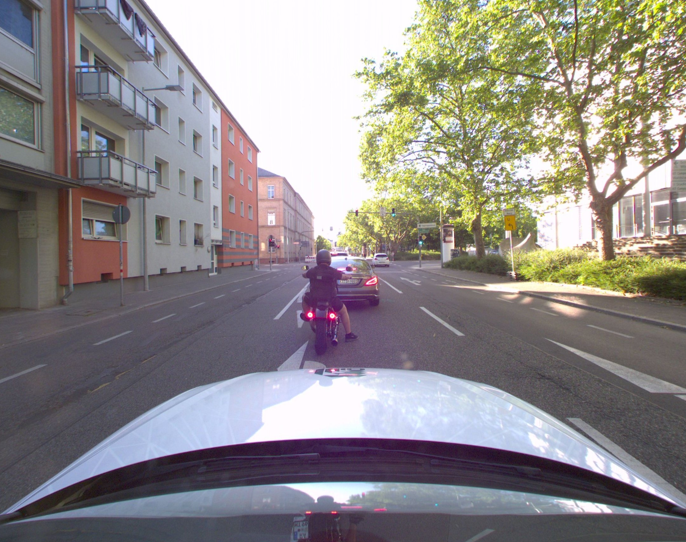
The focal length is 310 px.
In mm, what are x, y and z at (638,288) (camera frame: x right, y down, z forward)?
(8859, 487, 9514)

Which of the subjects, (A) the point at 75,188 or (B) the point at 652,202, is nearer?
(A) the point at 75,188

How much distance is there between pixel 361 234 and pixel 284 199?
3036 cm

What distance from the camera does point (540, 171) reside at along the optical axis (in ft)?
56.7

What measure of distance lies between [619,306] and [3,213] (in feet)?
57.0

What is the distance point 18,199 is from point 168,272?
22.5 ft

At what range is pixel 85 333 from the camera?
21.6 feet

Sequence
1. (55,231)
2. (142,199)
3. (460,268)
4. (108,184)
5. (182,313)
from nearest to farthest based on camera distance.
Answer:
1. (182,313)
2. (55,231)
3. (108,184)
4. (142,199)
5. (460,268)

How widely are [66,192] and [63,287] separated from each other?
294 centimetres

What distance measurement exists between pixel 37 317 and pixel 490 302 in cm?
1235

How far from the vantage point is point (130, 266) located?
12.3 metres

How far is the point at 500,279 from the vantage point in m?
15.9

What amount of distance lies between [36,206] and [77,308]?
312 cm

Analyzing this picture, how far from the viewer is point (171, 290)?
1361 centimetres

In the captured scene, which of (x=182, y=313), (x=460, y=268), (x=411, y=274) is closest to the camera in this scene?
(x=182, y=313)

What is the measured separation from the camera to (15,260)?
8.81m

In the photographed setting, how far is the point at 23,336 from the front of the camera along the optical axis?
627 centimetres

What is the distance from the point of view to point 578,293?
10.5 metres

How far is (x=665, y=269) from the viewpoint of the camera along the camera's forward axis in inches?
352

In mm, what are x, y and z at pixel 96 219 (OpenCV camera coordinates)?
(-8972, -1838, 10858)

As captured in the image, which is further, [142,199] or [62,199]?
[142,199]

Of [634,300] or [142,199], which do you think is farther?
[142,199]

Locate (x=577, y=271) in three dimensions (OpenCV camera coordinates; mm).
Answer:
(8702, -14, 11645)
